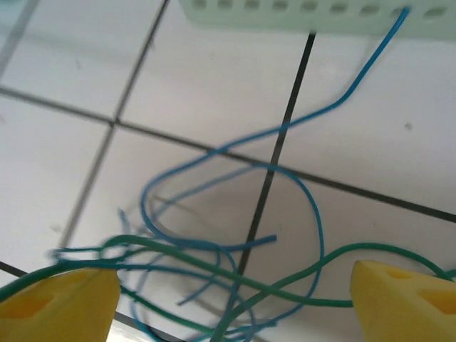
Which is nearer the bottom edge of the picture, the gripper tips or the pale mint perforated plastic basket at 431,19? the gripper tips
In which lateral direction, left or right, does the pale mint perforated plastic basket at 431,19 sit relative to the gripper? right
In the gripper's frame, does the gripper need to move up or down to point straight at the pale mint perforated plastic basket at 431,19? up
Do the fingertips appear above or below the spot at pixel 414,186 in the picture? below
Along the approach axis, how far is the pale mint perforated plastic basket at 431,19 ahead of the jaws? about 9.1 cm
